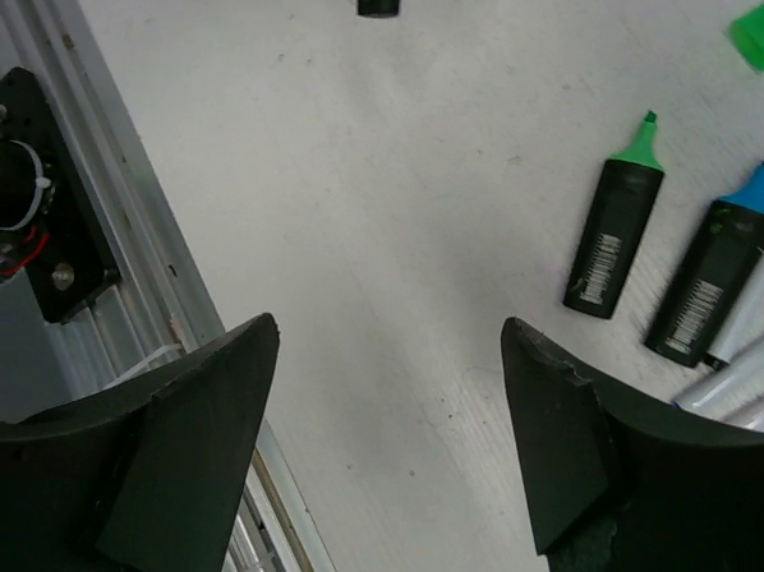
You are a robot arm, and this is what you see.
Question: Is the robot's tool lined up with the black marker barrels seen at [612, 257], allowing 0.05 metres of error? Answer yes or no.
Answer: no

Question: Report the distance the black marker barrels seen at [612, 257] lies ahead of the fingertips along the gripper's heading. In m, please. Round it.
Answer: 0.07

